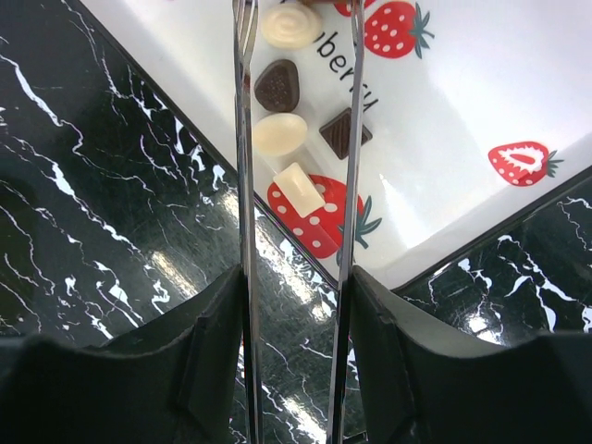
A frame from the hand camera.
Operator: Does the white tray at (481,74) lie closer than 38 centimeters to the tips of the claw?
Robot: Yes
